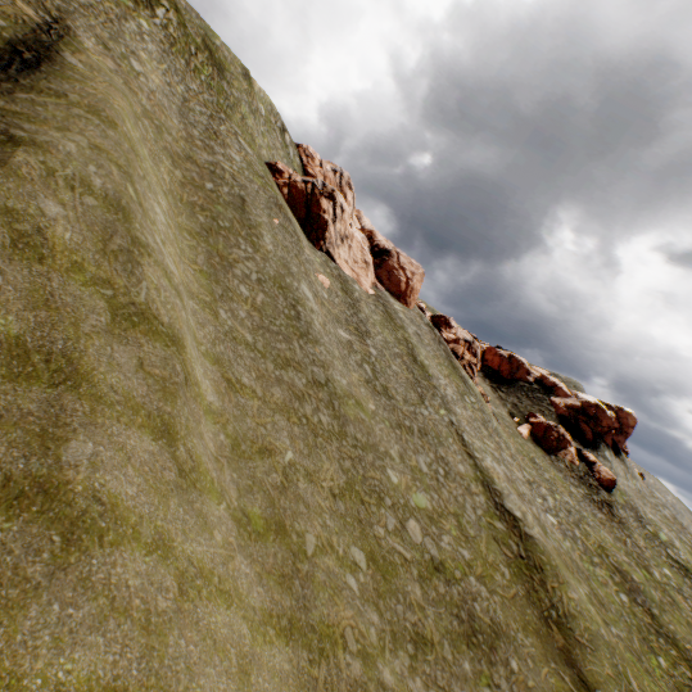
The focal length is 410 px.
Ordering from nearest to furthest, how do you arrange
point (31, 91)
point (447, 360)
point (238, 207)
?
point (31, 91), point (238, 207), point (447, 360)

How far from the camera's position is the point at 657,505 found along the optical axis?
227 ft

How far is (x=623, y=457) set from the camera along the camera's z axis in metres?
71.0

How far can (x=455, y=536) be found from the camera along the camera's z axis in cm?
2717

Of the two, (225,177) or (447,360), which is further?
(447,360)

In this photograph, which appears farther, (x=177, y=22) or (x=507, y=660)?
(x=177, y=22)

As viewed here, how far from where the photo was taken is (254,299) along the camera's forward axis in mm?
25640

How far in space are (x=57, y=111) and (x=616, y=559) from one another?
5845cm

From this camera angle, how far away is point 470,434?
38675 millimetres

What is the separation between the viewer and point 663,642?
124ft

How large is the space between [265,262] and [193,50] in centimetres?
2962

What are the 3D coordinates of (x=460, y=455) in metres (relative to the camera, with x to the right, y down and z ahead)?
(9.28, 8.87, 34.80)

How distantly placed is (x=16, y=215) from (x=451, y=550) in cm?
2686

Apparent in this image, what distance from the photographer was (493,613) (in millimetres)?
24599

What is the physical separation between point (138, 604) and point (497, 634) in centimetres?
2184

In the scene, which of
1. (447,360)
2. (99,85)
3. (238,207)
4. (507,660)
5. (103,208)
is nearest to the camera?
(103,208)

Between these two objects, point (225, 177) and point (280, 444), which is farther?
point (225, 177)

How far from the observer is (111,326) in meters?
12.3

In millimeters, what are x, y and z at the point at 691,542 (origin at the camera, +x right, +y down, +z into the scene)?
(51011, 28947, 65481)

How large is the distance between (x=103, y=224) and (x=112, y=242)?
2.33 ft

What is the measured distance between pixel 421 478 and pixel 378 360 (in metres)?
11.0

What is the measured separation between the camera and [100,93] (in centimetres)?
1919

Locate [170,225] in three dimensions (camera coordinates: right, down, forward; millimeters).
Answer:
(-9365, -6437, 21022)
